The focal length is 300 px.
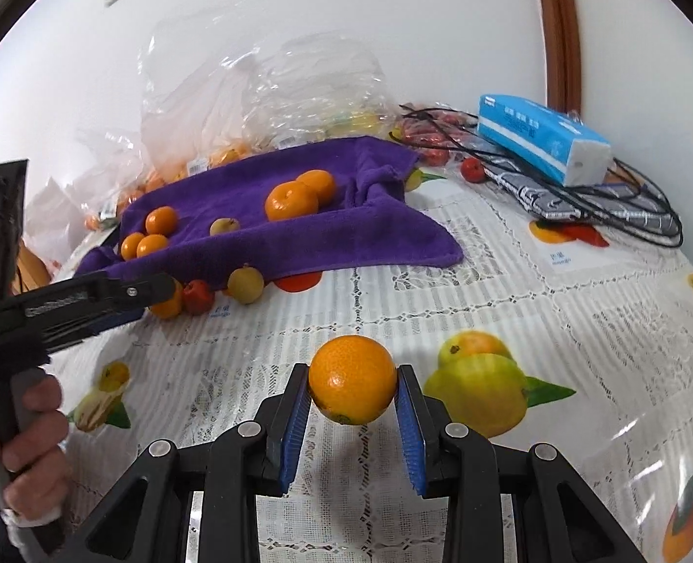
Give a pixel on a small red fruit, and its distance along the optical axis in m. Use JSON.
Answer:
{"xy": [198, 296], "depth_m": 0.195}

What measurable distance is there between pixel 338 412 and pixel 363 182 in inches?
7.08

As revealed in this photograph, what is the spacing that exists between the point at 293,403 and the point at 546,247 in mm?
202

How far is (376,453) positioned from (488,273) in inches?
5.22

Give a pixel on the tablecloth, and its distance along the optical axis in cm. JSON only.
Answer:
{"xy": [494, 282], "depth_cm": 17.5}

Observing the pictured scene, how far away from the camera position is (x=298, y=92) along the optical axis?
1.019 feet

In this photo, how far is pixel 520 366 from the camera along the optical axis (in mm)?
130

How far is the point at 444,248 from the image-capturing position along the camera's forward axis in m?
0.197

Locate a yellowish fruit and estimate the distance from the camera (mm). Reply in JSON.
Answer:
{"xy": [246, 284], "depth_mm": 192}

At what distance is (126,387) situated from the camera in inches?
6.25

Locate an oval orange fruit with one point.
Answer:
(169, 304)

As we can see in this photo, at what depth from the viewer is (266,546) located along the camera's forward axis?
0.084 m

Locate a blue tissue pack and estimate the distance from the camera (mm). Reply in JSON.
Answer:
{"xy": [543, 135], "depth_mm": 230}

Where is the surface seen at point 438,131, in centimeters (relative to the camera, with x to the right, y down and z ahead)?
(11.2, -18.7, 32.7)

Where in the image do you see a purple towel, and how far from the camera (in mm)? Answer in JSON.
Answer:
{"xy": [347, 238], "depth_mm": 198}

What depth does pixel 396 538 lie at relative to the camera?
0.267 feet

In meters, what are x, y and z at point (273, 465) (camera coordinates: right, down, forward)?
(-0.019, 0.046, 0.065)

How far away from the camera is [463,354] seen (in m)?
0.143

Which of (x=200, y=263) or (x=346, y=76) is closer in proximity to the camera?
(x=200, y=263)

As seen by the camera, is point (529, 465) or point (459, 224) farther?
point (459, 224)

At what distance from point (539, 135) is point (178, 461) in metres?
0.359

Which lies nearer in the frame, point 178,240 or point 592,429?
point 592,429

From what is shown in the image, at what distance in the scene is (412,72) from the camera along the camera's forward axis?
427 mm
